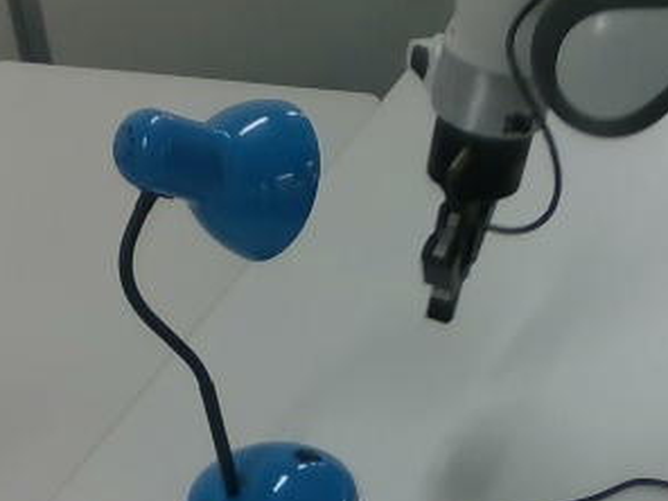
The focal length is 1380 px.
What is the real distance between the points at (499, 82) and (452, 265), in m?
0.143
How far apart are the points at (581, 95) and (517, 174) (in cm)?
17.1
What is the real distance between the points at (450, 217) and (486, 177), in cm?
4.3
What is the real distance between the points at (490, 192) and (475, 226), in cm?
3.9
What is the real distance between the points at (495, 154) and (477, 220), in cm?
6.4
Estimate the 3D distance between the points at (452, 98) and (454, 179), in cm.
6.4
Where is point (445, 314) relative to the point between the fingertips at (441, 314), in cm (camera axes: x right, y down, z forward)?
0.3, 0.1, -1.7
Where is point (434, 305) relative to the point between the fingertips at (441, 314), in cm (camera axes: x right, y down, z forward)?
-0.7, -0.6, -1.8
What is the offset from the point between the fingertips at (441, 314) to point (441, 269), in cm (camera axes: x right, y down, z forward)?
-0.5, -2.9, -7.9
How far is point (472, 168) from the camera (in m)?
1.016
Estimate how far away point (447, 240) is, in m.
1.038
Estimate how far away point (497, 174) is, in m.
1.020
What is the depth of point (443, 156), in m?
1.025
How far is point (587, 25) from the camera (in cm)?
84.4
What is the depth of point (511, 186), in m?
1.035
